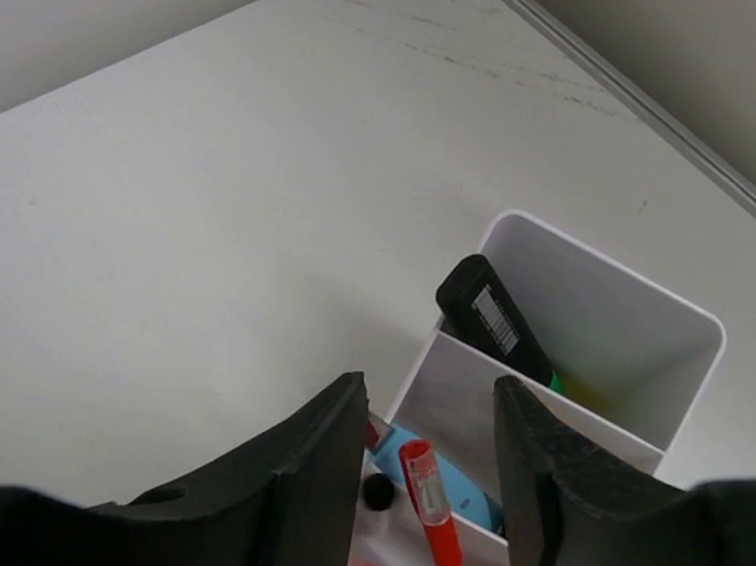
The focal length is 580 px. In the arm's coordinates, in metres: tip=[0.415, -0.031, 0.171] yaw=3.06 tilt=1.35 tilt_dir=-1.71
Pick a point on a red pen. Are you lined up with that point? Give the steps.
Red pen: at (419, 457)
Spot straight below the gripper: (394, 441)
Error right in the picture ≈ 0.005 m
Error up in the picture ≈ -0.010 m
Picture right, in the arm's axes = (cos(yaw), sin(yaw)) = (cos(3.06), sin(3.06)) = (-0.997, 0.082)
Picture up, in the arm's axes = (-sin(yaw), cos(yaw)) = (-0.082, -0.997)
Move = error right · picture right + error up · picture up = 0.005 · (-0.997, 0.082) + (-0.010) · (-0.082, -0.997) = (-0.004, 0.010) m
New position = tip + move = (0.415, -0.031) + (-0.004, 0.010) = (0.411, -0.021) m
Distance to move = √((-0.004)² + 0.010²) = 0.011 m
Lined up (within 0.02 m)? 0.011 < 0.02, so yes
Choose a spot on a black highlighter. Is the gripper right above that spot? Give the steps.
Black highlighter: at (484, 317)
Spot straight below the gripper: (394, 441)
Error right in the picture ≈ 0.027 m
Error up in the picture ≈ 0.039 m
Picture right, in the arm's axes = (cos(yaw), sin(yaw)) = (cos(3.06), sin(3.06)) = (-0.997, 0.082)
Picture up, in the arm's axes = (-sin(yaw), cos(yaw)) = (-0.082, -0.997)
Move = error right · picture right + error up · picture up = 0.027 · (-0.997, 0.082) + 0.039 · (-0.082, -0.997) = (-0.030, -0.037) m
New position = tip + move = (0.415, -0.031) + (-0.030, -0.037) = (0.385, -0.068) m
Distance to move = √((-0.030)² + (-0.037)²) = 0.048 m
Lined up (within 0.02 m)? 0.048 ≥ 0.02, so no
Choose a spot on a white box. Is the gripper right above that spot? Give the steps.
White box: at (634, 351)
Spot straight below the gripper: (394, 441)
Error right in the picture ≈ 0.099 m
Error up in the picture ≈ 0.043 m
Picture right, in the arm's axes = (cos(yaw), sin(yaw)) = (cos(3.06), sin(3.06)) = (-0.997, 0.082)
Picture up, in the arm's axes = (-sin(yaw), cos(yaw)) = (-0.082, -0.997)
Move = error right · picture right + error up · picture up = 0.099 · (-0.997, 0.082) + 0.043 · (-0.082, -0.997) = (-0.102, -0.035) m
New position = tip + move = (0.415, -0.031) + (-0.102, -0.035) = (0.313, -0.066) m
Distance to move = √((-0.102)² + (-0.035)²) = 0.108 m
Lined up (within 0.02 m)? 0.108 ≥ 0.02, so no
